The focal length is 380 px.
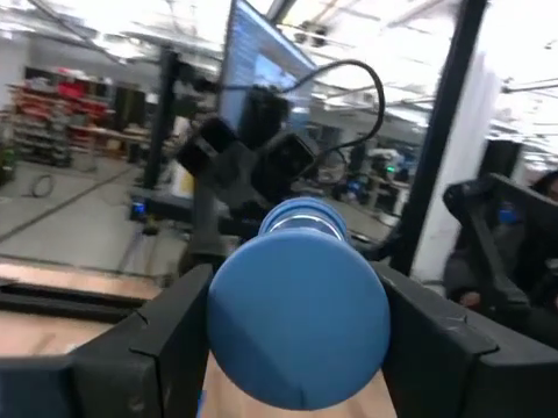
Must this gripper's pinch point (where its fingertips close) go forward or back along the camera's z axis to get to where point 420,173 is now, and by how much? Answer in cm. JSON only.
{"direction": "forward", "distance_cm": 56.5}

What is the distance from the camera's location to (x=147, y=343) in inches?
2.34

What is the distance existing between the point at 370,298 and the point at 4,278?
2.514 ft

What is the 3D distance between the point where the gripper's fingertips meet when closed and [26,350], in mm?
564

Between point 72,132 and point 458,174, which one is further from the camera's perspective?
point 72,132

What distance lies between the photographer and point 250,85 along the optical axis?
1.01m

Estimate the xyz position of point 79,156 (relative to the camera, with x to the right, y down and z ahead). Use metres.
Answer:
(-2.777, -0.736, 5.060)

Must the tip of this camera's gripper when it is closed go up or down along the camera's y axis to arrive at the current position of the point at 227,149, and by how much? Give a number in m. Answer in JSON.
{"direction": "up", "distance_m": 0.081}

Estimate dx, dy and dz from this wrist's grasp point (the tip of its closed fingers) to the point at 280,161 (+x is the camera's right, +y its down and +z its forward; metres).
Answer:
(-0.002, -0.072, 0.309)

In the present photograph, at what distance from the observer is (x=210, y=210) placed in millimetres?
682

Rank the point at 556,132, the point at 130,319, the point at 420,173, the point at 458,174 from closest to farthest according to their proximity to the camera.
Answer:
the point at 130,319 → the point at 420,173 → the point at 458,174 → the point at 556,132

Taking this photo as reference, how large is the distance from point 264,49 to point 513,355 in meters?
1.08

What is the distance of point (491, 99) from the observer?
12.488 ft

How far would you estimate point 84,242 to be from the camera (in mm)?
3083

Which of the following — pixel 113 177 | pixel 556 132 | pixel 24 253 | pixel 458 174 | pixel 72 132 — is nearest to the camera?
pixel 24 253

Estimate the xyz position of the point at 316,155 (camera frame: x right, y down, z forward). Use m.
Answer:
(0.040, -0.059, 0.415)

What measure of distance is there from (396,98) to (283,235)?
548.8 centimetres

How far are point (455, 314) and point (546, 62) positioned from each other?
5.63 m

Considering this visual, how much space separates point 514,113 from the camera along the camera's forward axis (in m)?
4.76

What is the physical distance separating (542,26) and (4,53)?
20.597 feet

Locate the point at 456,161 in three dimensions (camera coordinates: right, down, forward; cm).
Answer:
(179.7, -47.9, 393.6)

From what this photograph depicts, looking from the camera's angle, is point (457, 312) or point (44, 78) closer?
point (457, 312)

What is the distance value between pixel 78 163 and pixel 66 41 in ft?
5.22

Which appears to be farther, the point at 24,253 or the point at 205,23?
the point at 205,23

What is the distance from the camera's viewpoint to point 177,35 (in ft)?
16.43

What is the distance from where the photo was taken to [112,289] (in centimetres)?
70.7

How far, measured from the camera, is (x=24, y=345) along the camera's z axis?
51.4 cm
